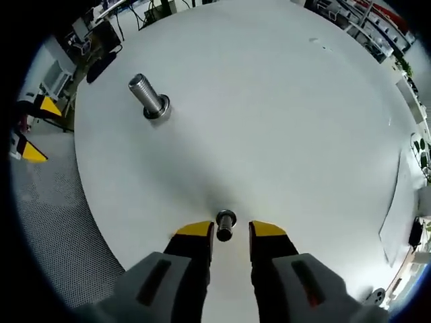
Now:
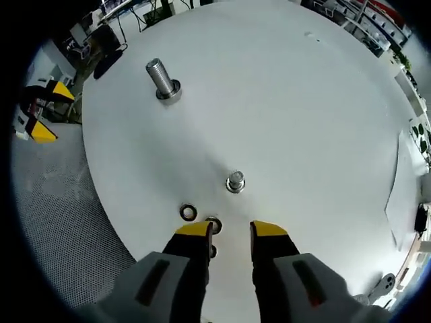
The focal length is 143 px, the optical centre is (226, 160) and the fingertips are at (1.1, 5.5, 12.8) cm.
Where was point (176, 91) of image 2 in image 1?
[165, 110]
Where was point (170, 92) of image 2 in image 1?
[158, 110]
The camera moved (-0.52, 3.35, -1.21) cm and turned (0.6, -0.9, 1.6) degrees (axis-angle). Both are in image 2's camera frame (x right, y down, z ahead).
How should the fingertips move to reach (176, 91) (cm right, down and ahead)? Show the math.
In image 1: (165, 110)
Lens distortion: too large to triangulate
Depth by eye ≈ 16.0 cm
Right of the camera ≈ -6.5 cm
Down from the camera ≈ -8.8 cm
Offset = (right, down, depth) − fingertips = (-6.5, -8.8, 16.0) − (1.1, 5.5, 12.8) = (-7.6, -14.3, 3.2) cm
Between the fingers? no
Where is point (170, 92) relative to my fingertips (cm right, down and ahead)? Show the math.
In image 1: (158, 110)
Lens distortion: too large to triangulate
Depth by eye ≈ 15.8 cm
Right of the camera ≈ -7.3 cm
Down from the camera ≈ -8.7 cm
Offset = (right, down, depth) − fingertips = (-7.3, -8.7, 15.8) − (1.1, 5.5, 12.8) = (-8.4, -14.2, 3.0) cm
Between the fingers? no
